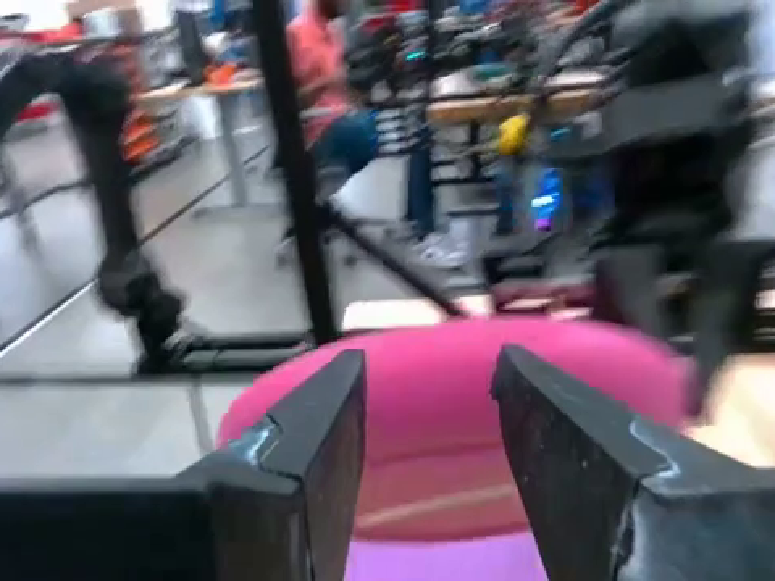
does the gripper's pointing line pass within 45mm of the pink plate at column 464, row 396
a) No
b) Yes
b
Advance the TCP 39mm along its approach direction: would it remain short of the pink plate at column 464, row 396?
a) Yes
b) No
b
